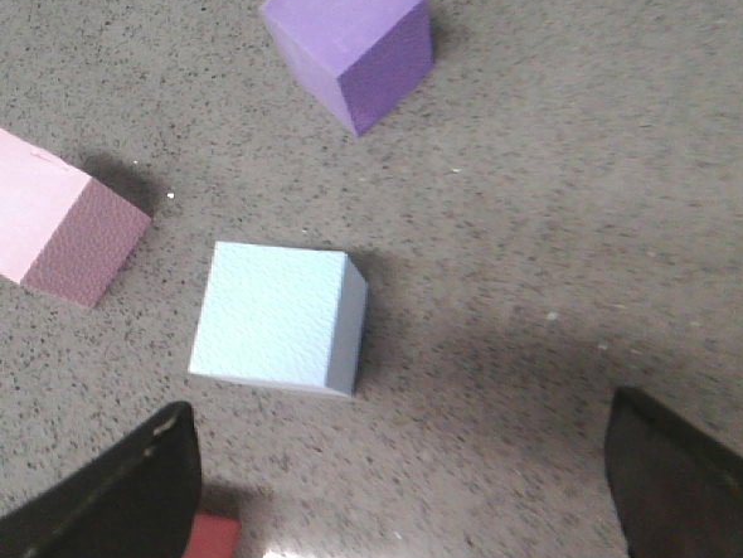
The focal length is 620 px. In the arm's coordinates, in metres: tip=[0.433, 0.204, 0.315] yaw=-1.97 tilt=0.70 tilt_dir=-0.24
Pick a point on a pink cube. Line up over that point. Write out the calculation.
Pink cube: at (68, 231)
Spot straight below the gripper: (470, 466)
Error right in the image ≈ -0.180 m
Error up in the image ≈ 0.111 m
Image right, in the arm's axes = (cos(yaw), sin(yaw)) = (cos(-1.97), sin(-1.97)) = (-0.389, -0.921)
Image up, in the arm's axes = (-sin(yaw), cos(yaw)) = (0.921, -0.389)
Move = error right * image right + error up * image up = -0.180 * (-0.389, -0.921) + 0.111 * (0.921, -0.389) = (0.172, 0.123) m
New position = tip + move = (0.433, 0.204) + (0.172, 0.123) = (0.605, 0.327) m
Length of the move = sqrt(0.172^2 + 0.123^2) = 0.211 m
Lined up before the move (within 0.02 m)? 0.211 >= 0.02, so no
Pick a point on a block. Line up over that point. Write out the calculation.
Block: at (354, 42)
Spot straight below the gripper: (470, 466)
Error right in the image ≈ -0.040 m
Error up in the image ≈ 0.194 m
Image right, in the arm's axes = (cos(yaw), sin(yaw)) = (cos(-1.97), sin(-1.97)) = (-0.389, -0.921)
Image up, in the arm's axes = (-sin(yaw), cos(yaw)) = (0.921, -0.389)
Move = error right * image right + error up * image up = -0.040 * (-0.389, -0.921) + 0.194 * (0.921, -0.389) = (0.194, -0.039) m
New position = tip + move = (0.433, 0.204) + (0.194, -0.039) = (0.627, 0.165) m
Length of the move = sqrt(0.194^2 + (-0.039)^2) = 0.198 m
Lined up before the move (within 0.02 m)? 0.198 >= 0.02, so no
